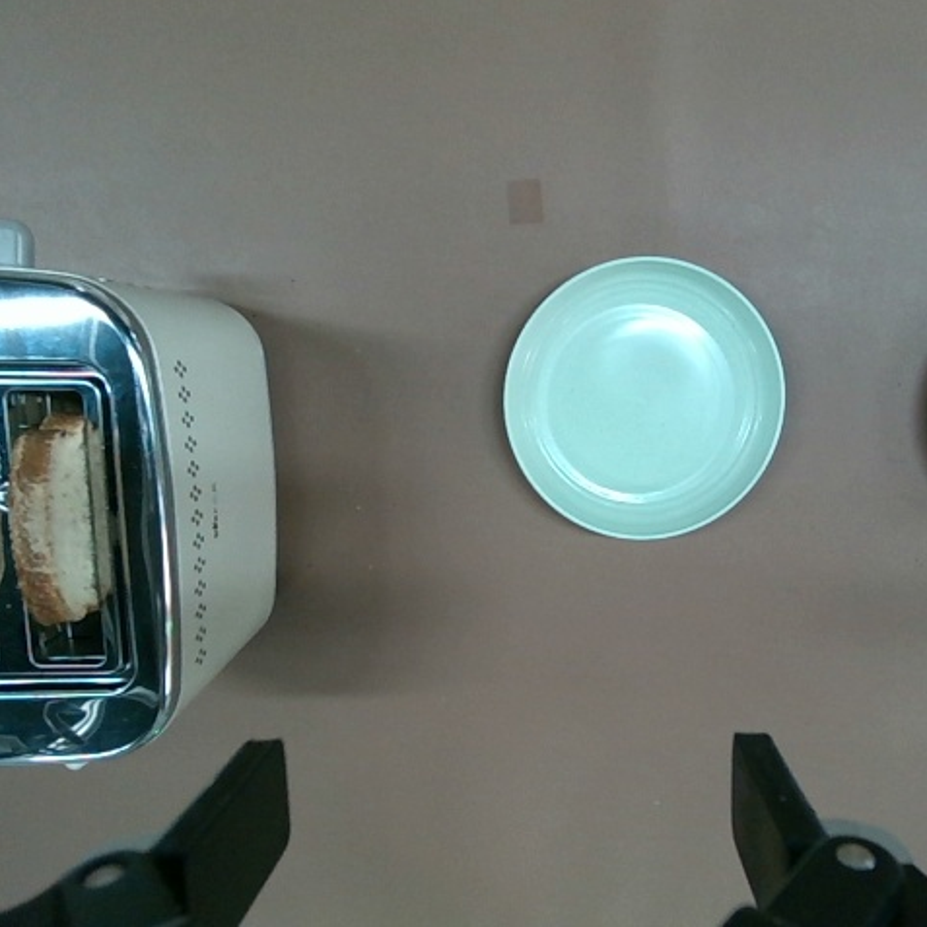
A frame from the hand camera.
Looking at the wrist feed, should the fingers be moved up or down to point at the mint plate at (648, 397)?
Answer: up
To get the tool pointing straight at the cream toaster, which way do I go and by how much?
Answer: 188 mm left / 32 mm up
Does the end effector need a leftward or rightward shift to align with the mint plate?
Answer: right
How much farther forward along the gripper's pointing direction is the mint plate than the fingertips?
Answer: 392 mm
